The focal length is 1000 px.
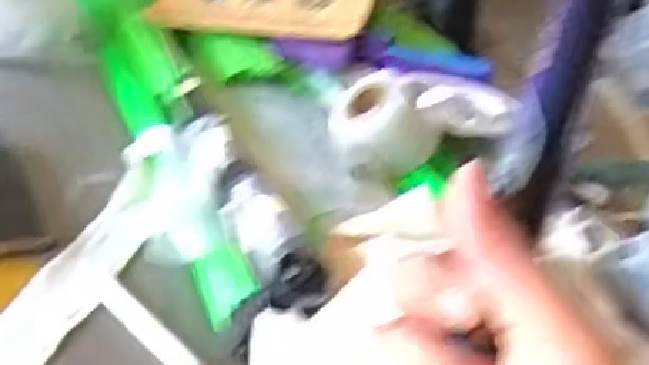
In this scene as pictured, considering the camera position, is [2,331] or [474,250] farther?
[2,331]

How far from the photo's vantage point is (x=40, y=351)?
49.7 centimetres

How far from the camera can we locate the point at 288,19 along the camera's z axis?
859 millimetres

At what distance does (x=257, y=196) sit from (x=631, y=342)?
201 mm

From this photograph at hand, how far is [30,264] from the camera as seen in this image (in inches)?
22.05

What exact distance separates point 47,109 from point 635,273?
445 millimetres

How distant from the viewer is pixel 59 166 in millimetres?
668

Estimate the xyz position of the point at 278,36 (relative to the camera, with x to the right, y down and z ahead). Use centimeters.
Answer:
(-3.8, -12.1, 82.8)

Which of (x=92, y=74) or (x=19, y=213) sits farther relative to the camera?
(x=92, y=74)

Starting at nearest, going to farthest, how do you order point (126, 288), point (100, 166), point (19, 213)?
point (126, 288) < point (19, 213) < point (100, 166)

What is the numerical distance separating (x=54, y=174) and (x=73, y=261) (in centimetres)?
11.2

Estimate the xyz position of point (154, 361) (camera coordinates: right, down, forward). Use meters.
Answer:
(-0.086, 0.090, 0.498)

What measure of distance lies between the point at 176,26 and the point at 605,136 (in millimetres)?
467

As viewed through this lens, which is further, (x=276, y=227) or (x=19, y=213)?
(x=19, y=213)

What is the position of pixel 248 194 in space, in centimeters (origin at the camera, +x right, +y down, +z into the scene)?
(-4.1, 0.7, 54.4)

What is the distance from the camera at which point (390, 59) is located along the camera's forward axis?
2.801 feet

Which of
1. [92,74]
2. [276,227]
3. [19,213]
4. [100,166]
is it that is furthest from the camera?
[92,74]

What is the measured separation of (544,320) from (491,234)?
0.024 m

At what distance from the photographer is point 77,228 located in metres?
0.603

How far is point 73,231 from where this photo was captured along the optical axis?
60.0 centimetres

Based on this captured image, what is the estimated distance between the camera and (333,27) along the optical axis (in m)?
0.842

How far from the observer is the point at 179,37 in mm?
845

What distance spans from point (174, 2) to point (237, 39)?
95mm
